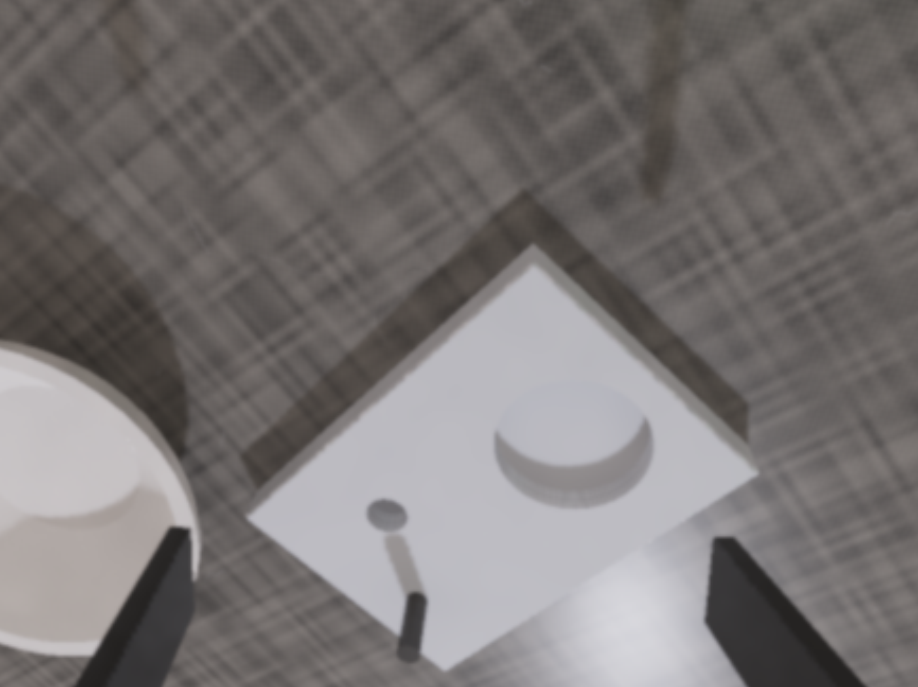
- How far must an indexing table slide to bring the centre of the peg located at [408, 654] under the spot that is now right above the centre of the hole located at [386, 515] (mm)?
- Roughly 25 mm.
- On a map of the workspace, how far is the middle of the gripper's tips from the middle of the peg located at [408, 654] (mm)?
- Roughly 49 mm.
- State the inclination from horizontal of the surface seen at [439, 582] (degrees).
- Roughly 0°.
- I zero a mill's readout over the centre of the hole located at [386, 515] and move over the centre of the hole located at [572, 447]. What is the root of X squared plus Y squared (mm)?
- Roughly 44 mm.
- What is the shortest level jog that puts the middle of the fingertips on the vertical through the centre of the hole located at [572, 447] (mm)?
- Roughly 21 mm.
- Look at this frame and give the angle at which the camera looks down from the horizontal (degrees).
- Roughly 61°.
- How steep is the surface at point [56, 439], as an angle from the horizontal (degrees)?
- Roughly 0°.
